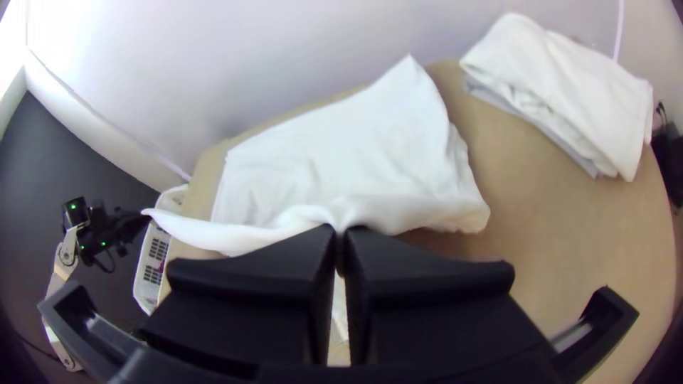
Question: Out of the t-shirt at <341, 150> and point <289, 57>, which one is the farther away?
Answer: point <289, 57>

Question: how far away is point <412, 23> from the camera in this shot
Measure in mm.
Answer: 454 millimeters

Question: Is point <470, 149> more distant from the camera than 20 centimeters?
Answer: yes

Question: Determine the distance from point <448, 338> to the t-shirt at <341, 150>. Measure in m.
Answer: 0.410 meters

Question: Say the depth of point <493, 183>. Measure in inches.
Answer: 10.8 inches

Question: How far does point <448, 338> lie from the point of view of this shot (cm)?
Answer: 3.0 centimeters

